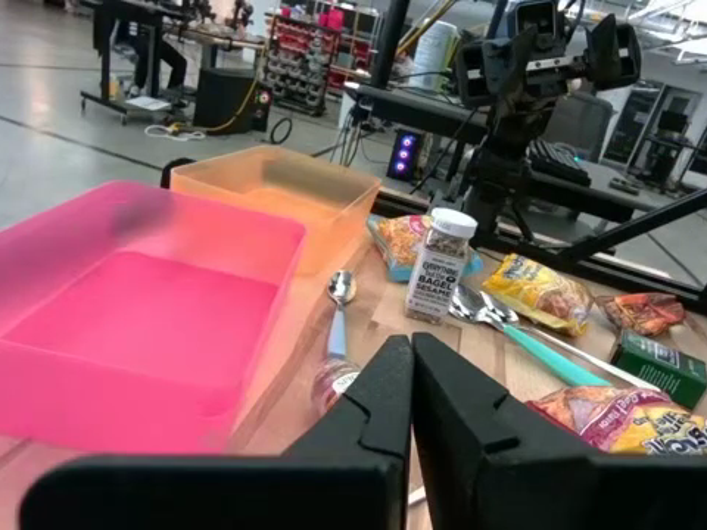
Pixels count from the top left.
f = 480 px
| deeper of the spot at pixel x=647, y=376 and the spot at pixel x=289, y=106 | the spot at pixel x=289, y=106 |
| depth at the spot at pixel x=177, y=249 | 0.47 metres |
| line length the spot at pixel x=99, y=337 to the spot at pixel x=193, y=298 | 0.09 metres |
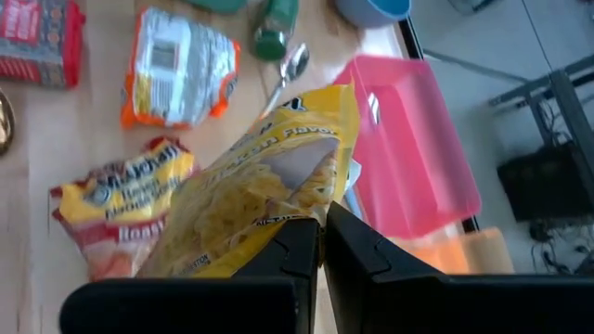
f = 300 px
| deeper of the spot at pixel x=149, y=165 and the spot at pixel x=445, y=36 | the spot at pixel x=445, y=36 |
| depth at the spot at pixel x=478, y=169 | 2.42 metres |
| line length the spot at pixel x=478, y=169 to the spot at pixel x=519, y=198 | 0.43 metres |
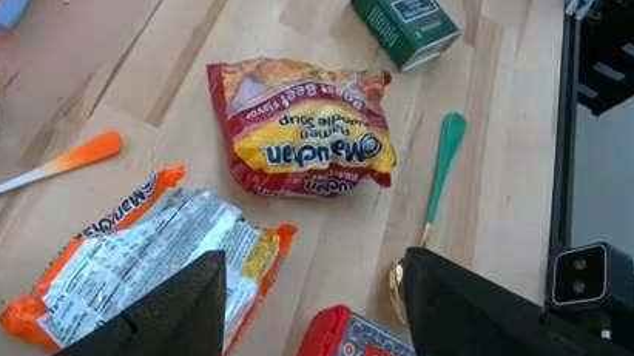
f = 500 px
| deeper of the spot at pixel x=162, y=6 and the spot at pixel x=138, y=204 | the spot at pixel x=162, y=6 |
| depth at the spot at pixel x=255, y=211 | 0.34 metres |
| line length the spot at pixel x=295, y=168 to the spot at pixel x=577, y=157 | 0.30 metres |
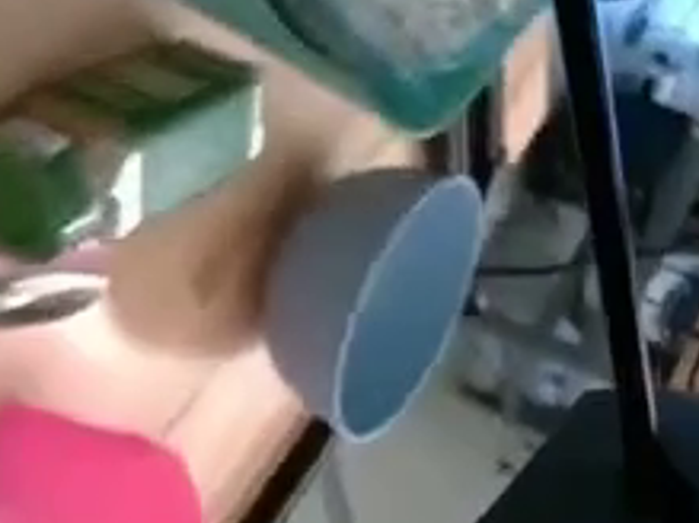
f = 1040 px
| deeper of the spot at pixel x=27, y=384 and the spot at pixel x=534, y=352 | the spot at pixel x=534, y=352 |
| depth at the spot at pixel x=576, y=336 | 3.83 metres |
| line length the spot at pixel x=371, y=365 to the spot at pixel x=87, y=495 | 0.23 metres |
